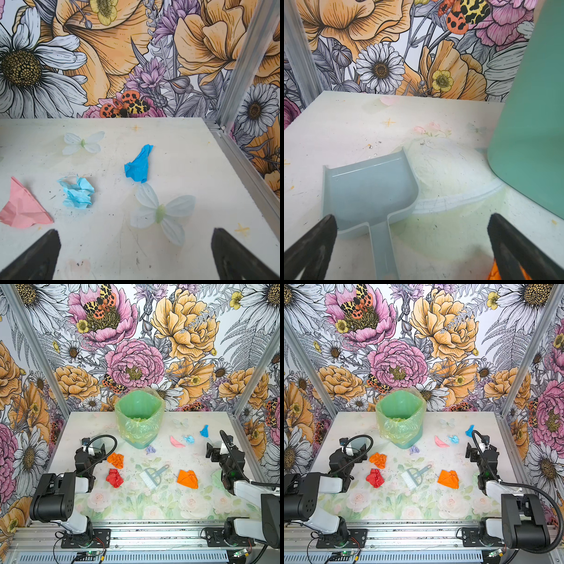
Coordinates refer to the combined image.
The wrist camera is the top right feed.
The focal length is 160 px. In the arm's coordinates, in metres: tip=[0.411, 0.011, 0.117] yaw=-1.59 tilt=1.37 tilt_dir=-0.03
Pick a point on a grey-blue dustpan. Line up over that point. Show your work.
Grey-blue dustpan: at (368, 189)
Going straight down, the gripper lands at: (408, 277)
Offset right in the picture ≈ -0.059 m
Offset up in the picture ≈ 0.093 m
Picture right, in the arm's axes = (cos(yaw), sin(yaw)) = (cos(-1.59), sin(-1.59)) = (-0.019, -1.000)
Picture up, in the arm's axes = (-sin(yaw), cos(yaw)) = (1.000, -0.019)
Move = offset right × picture right + offset up × picture up = -0.059 × (-0.019, -1.000) + 0.093 × (1.000, -0.019) = (0.094, 0.057) m
Target = tip + move = (0.411, 0.011) + (0.094, 0.057) = (0.505, 0.068) m
Length of the move = √(0.094² + 0.057²) = 0.110 m
Lined up before moving (within 0.02 m)? 0.110 ≥ 0.02, so no
